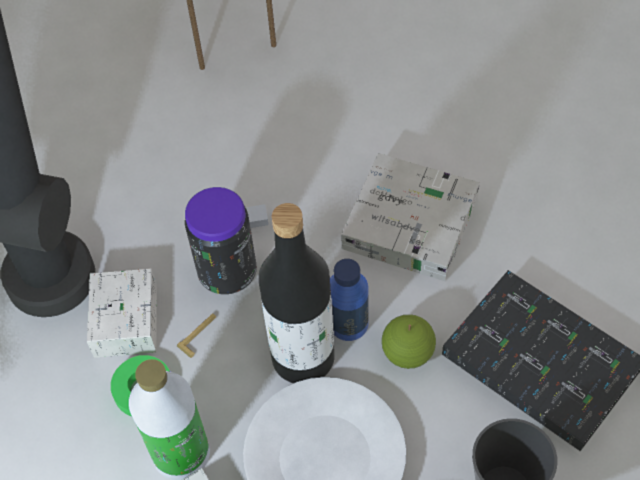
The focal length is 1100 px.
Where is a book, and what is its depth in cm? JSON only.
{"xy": [543, 359], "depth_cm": 127.5}
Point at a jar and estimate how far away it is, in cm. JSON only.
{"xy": [220, 240], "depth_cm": 126.3}
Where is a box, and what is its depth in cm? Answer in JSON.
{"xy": [410, 216], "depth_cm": 137.7}
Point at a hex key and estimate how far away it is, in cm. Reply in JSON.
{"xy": [193, 335], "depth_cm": 133.0}
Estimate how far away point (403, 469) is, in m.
1.211
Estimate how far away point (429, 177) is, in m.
1.409
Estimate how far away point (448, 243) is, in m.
1.353
